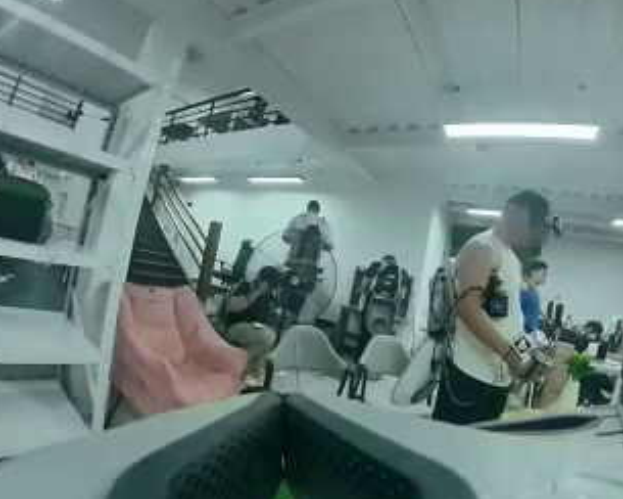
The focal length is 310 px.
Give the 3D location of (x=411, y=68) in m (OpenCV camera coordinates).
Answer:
(0.886, -1.547, 2.395)

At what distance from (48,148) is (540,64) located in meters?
3.091

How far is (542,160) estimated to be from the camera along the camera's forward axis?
3.481 m

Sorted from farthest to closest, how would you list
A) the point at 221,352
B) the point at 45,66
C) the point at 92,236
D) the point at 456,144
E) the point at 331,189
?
1. the point at 331,189
2. the point at 456,144
3. the point at 221,352
4. the point at 92,236
5. the point at 45,66

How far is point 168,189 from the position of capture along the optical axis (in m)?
5.814

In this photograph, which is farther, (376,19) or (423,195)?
(423,195)

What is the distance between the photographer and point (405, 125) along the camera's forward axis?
343.4 centimetres

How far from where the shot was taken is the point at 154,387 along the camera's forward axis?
51.24 inches

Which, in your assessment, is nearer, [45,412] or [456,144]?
[45,412]

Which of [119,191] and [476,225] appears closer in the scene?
[119,191]

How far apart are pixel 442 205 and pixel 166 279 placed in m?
4.711

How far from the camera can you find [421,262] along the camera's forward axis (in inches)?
177.35

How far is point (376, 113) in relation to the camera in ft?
10.844

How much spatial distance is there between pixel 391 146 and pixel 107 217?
10.426 feet

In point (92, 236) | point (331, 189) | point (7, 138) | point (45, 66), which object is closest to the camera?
point (7, 138)

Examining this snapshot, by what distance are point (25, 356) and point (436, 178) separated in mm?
5051

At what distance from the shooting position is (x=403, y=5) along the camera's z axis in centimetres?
171.8

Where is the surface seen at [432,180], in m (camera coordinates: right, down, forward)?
(1.882, -1.053, 4.629)

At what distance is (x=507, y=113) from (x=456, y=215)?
10.861 feet

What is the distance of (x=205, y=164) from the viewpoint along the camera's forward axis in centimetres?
601.3

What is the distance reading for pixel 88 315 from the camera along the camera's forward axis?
1.335 m

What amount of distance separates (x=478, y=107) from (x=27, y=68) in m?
3.513

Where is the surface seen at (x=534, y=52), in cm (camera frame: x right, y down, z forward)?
(164.9, -140.7, 177.4)
